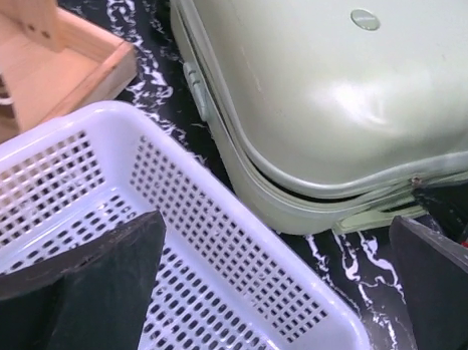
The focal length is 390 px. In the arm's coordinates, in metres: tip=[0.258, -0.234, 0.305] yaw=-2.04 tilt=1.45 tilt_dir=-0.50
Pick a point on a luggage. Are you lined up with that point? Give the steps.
Luggage: pixel (385, 119)
Where the gripper would land, going straight down: (202, 347)
Gap right in the image ≈ 0.110 m
Gap up in the image ≈ 0.149 m
Image right, in the arm's axes = (cos(yaw), sin(yaw)) = (cos(-2.04), sin(-2.04)) = (-0.452, -0.892)
Image up, in the arm's axes = (-sin(yaw), cos(yaw)) = (0.892, -0.452)
Move = gap right × image right + gap up × image up = 0.110 × (-0.452, -0.892) + 0.149 × (0.892, -0.452) = (0.083, -0.165) m
Goal = tip + move = (0.258, -0.234) + (0.083, -0.165) = (0.341, -0.399) m
Distance to move = √(0.083² + (-0.165)²) = 0.185 m
Lined up (within 0.02 m)? 0.185 ≥ 0.02, so no
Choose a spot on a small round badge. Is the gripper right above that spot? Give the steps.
Small round badge: pixel (365, 19)
Where the gripper would land, going straight down: (202, 347)
Gap right in the image ≈ 0.093 m
Gap up in the image ≈ 0.251 m
Image right, in the arm's axes = (cos(yaw), sin(yaw)) = (cos(-2.04), sin(-2.04)) = (-0.452, -0.892)
Image up, in the arm's axes = (-sin(yaw), cos(yaw)) = (0.892, -0.452)
Move = gap right × image right + gap up × image up = 0.093 × (-0.452, -0.892) + 0.251 × (0.892, -0.452) = (0.182, -0.196) m
Goal = tip + move = (0.258, -0.234) + (0.182, -0.196) = (0.440, -0.430) m
Distance to move = √(0.182² + (-0.196)²) = 0.267 m
Lined up (within 0.02 m)? 0.267 ≥ 0.02, so no
